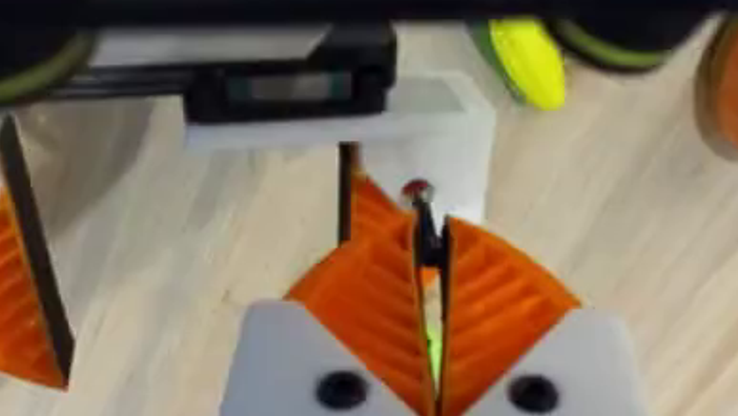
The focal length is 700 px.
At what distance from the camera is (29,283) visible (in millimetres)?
220

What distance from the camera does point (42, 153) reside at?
364mm

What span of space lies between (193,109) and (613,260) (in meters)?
0.380

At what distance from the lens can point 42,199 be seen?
1.234 ft

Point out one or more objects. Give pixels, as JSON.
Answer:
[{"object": "thin screw", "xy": [420, 210]}]

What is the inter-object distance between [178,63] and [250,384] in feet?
0.363

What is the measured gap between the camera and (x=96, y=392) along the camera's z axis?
1.469ft

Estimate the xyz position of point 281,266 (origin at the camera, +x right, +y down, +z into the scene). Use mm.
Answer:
(-53, 36, 430)

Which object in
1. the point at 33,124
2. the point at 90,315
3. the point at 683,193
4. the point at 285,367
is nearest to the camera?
the point at 285,367

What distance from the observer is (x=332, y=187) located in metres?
0.410

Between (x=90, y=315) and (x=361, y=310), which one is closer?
(x=361, y=310)

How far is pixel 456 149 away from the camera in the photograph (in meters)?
0.213

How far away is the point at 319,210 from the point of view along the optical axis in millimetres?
416

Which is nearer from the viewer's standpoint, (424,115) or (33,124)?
(424,115)

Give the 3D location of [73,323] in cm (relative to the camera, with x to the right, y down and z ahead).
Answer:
(-17.1, 6.7, 41.8)

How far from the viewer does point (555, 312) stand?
0.110m

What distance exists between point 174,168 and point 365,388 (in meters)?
0.309

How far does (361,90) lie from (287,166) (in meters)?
0.207
